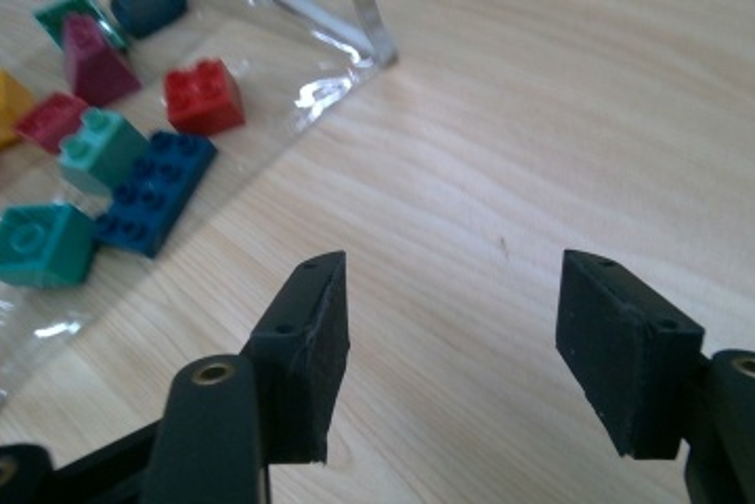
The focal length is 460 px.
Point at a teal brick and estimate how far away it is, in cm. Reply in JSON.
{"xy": [38, 246], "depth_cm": 19.9}
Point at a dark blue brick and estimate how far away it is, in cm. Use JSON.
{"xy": [152, 194], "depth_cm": 20.9}
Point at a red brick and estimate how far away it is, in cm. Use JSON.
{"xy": [202, 99], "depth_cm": 22.1}
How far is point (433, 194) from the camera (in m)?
0.202
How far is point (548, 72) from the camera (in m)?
0.223
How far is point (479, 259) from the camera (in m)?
0.186
